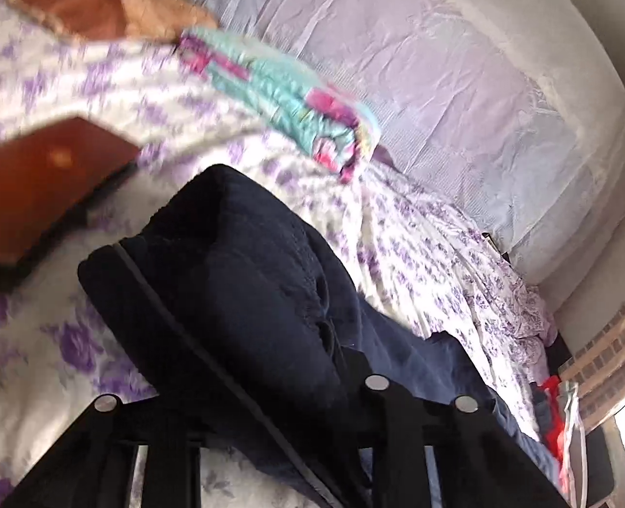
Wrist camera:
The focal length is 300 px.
> Quick one: depth of the brown book at (x=30, y=197)?
[A] 168 millimetres
[B] 49 millimetres
[C] 310 millimetres
[D] 91 millimetres
[D] 91 millimetres
> how far away is pixel (x=166, y=34) from the camera in this shot
[A] 134 millimetres
[B] 426 millimetres
[C] 75 millimetres
[D] 239 millimetres
[B] 426 millimetres
> Does pixel (x=163, y=117) lie farther from the camera than pixel (x=467, y=58)?
[A] No
[B] Yes
[A] No
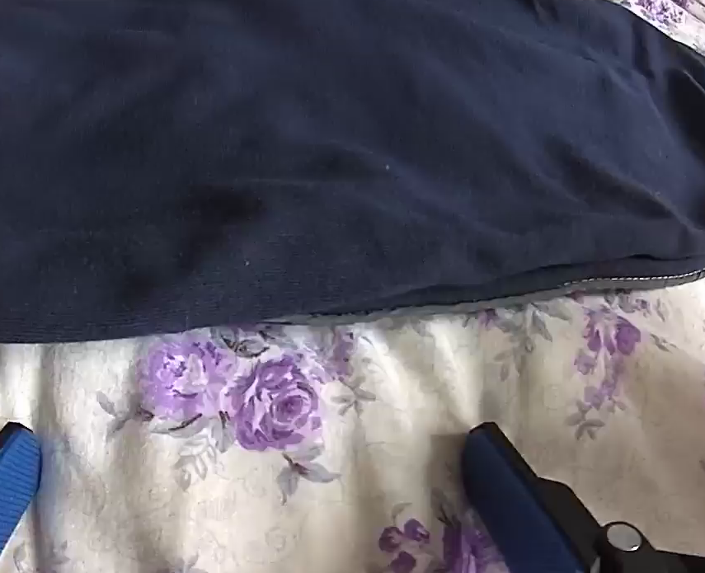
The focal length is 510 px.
> Quick one: depth of the purple-flowered bedspread at (x=269, y=572)?
[A] 87 millimetres
[B] 175 millimetres
[A] 87 millimetres
> how far away is pixel (x=282, y=223) from the camera in this shot
[A] 230 millimetres
[B] 105 millimetres
[B] 105 millimetres
> Does pixel (x=105, y=96) lie farther from the camera than pixel (x=187, y=486)?
[A] No
[B] Yes
[B] Yes
